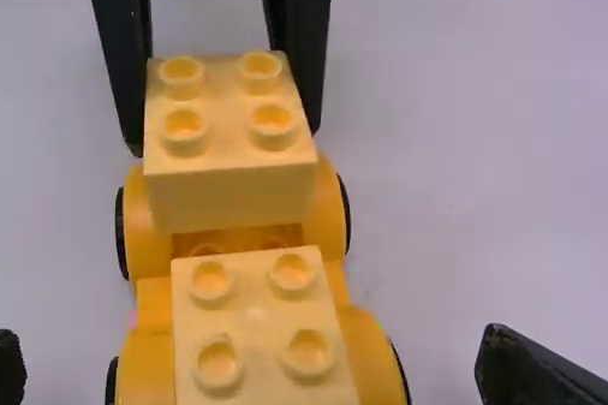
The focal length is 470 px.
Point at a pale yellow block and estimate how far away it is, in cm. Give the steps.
Position in the image: (263, 380)
Opposite edges: (174, 361), (346, 354)
Size in pixels = √((346 − 174)² + (361 − 354)²) = 172 px
Physical size ≈ 3.1 cm
Depth = focal length × physical size / size in pixels = 470 × 3.1 / 172 = 8.5 cm
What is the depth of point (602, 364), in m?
0.128
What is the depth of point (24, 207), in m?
0.157
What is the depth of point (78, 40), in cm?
21.8
